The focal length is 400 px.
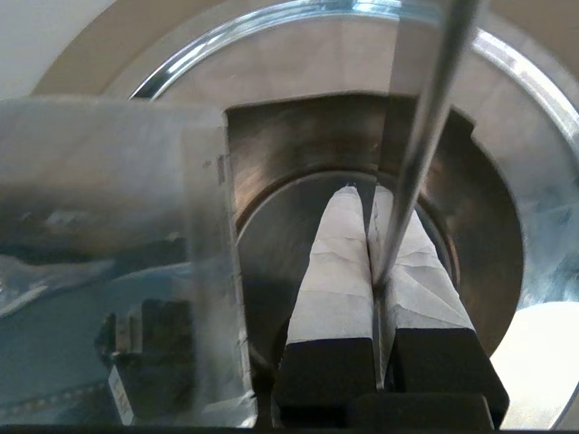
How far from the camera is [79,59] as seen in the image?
0.614 ft

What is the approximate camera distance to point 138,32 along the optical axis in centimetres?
18.5

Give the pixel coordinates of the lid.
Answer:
(554, 198)

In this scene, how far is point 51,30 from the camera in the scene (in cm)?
19.4

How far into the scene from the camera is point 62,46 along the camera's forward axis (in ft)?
0.629

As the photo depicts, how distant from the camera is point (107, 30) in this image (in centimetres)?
18.7

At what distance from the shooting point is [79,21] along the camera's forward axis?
0.193m
